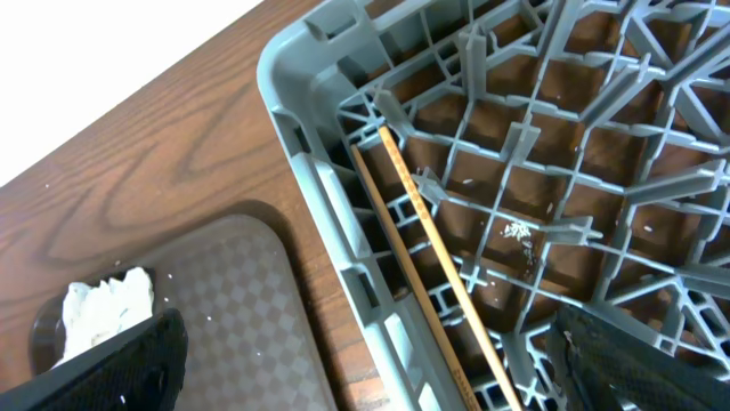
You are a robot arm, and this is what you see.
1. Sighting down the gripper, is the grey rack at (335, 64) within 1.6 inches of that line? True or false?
False
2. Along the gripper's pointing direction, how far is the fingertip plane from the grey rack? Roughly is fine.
Approximately 7 inches
